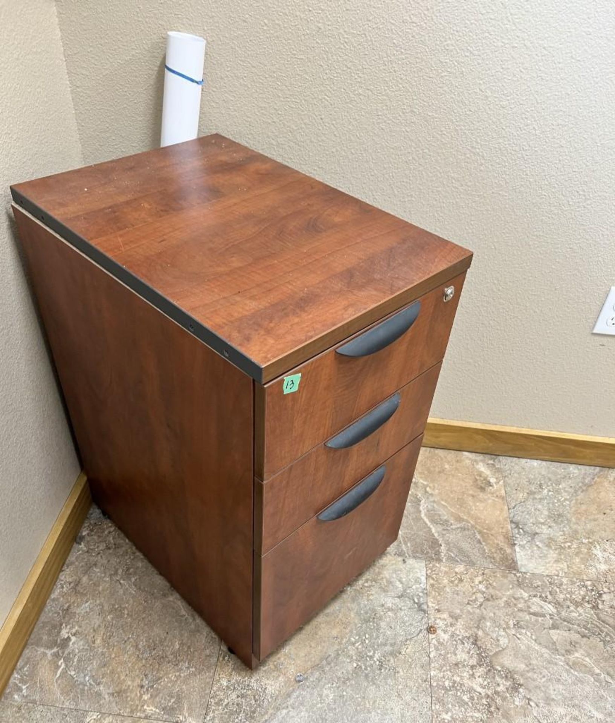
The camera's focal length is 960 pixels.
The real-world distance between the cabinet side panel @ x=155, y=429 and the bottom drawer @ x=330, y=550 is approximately 38 centimeters.
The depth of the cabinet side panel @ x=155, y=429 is 157 centimeters.
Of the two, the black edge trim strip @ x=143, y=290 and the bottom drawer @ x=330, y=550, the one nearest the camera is the black edge trim strip.
